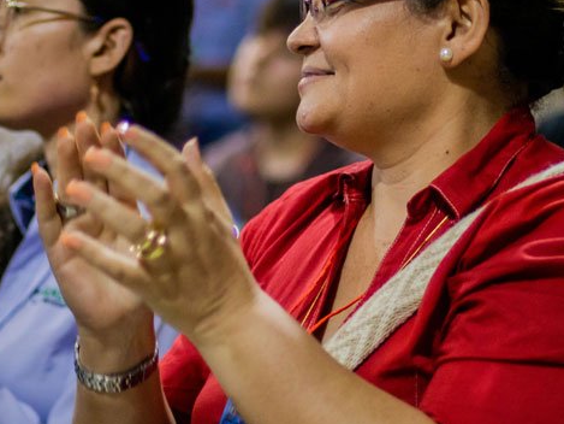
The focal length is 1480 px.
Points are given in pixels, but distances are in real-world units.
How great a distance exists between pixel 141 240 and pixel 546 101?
79 cm

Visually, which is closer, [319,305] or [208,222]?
[208,222]

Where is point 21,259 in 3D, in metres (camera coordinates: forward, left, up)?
(2.52, 0.44, -0.08)

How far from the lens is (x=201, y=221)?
1.40 metres

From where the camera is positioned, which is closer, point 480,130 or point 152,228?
point 152,228

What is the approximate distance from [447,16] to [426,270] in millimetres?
313

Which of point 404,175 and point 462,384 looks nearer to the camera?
point 462,384

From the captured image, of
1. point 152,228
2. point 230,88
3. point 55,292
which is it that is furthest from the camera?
point 230,88

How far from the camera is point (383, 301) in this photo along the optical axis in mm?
1664

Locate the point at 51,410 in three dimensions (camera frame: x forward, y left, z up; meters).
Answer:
(2.28, 0.35, -0.30)

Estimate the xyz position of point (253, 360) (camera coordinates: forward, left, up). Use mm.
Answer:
(1434, 28, -144)

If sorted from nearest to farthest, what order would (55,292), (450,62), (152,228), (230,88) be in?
(152,228), (450,62), (55,292), (230,88)

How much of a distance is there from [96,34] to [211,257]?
4.09ft

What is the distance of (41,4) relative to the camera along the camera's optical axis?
2.58 metres

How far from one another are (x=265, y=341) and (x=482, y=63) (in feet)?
1.76

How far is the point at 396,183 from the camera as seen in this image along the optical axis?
185 centimetres

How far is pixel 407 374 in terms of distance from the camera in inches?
64.6

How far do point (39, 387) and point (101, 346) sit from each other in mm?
498

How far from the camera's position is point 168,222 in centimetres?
139

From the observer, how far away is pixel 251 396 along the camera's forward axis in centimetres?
144

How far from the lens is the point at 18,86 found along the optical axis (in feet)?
8.44

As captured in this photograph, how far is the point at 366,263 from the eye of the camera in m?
1.85

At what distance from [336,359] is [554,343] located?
0.23 metres
